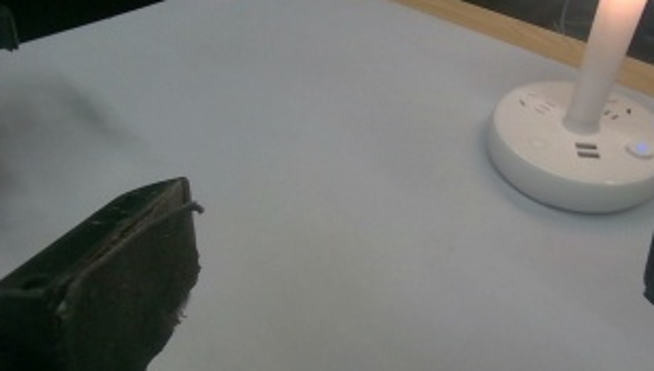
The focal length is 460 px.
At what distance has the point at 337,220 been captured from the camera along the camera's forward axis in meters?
0.29

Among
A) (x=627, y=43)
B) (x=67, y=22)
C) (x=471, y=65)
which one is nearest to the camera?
(x=627, y=43)

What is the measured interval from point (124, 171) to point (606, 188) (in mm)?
318

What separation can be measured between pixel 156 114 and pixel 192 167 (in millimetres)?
81

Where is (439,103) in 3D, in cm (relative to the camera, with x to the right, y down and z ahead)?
(9.5, -6.8, 37.7)

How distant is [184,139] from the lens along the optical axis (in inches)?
14.28

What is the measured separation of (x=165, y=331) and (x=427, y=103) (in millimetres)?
331

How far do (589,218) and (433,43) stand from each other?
0.806 ft

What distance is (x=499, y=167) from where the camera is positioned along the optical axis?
0.30 m

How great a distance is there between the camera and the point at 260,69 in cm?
43.5

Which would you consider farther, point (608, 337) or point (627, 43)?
point (627, 43)

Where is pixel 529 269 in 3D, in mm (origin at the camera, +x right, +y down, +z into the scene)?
(115, 48, 253)

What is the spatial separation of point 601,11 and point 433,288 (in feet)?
0.60

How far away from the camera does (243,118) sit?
37.8 cm

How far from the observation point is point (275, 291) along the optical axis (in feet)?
0.85

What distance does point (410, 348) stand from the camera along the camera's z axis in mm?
227

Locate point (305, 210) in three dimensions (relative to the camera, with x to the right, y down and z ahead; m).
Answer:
(-0.013, 0.016, 0.301)

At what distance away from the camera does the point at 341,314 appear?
0.24m

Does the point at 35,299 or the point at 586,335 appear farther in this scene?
the point at 586,335

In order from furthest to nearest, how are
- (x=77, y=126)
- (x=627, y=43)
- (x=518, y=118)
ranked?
1. (x=77, y=126)
2. (x=518, y=118)
3. (x=627, y=43)

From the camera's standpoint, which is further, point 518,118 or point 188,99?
point 188,99

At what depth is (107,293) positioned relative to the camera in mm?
67

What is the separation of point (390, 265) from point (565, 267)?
0.10 metres
